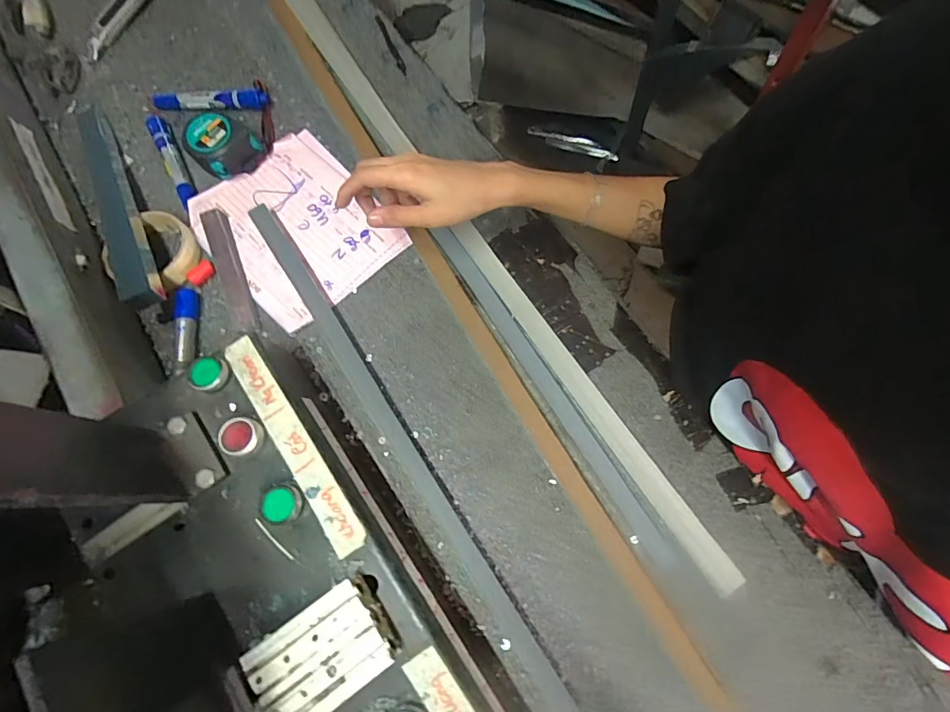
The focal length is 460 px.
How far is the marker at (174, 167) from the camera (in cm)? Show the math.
Edge pixels: (148, 114), (189, 207)
Physical size parallel to the image plane ≈ 11.4 cm
Apparent size = √((189 − 148)² + (207 − 114)²) = 102 px
Distance from the camera = focal length × physical size / apparent size = 460 × 11.4 / 102 = 51.4 cm
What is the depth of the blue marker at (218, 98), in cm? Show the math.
Edge pixels: (150, 100), (270, 98)
Physical size parallel to the image plane ≈ 13.9 cm
Apparent size = √((270 − 150)² + (100 − 98)²) = 120 px
Distance from the camera = focal length × physical size / apparent size = 460 × 13.9 / 120 = 53.3 cm
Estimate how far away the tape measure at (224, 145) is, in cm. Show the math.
Edge pixels: (189, 117), (251, 172)
Physical size parallel to the image plane ≈ 9.0 cm
Apparent size = √((251 − 189)² + (172 − 117)²) = 83 px
Distance from the camera = focal length × physical size / apparent size = 460 × 9.0 / 83 = 49.9 cm
